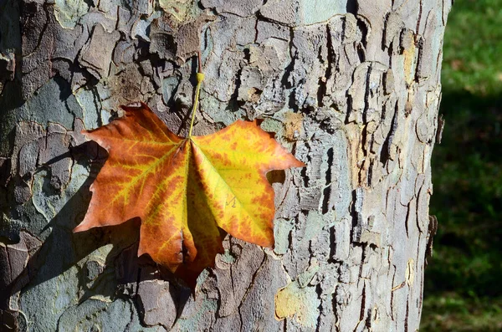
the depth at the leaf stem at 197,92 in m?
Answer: Close to 0.712 m.
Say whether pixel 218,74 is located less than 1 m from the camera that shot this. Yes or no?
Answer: Yes
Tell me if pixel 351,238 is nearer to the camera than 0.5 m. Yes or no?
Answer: No
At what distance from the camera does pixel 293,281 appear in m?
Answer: 0.758 m or so.
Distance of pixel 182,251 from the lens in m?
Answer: Its depth is about 0.700 m.
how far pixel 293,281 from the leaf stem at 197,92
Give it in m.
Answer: Estimated: 0.172 m.
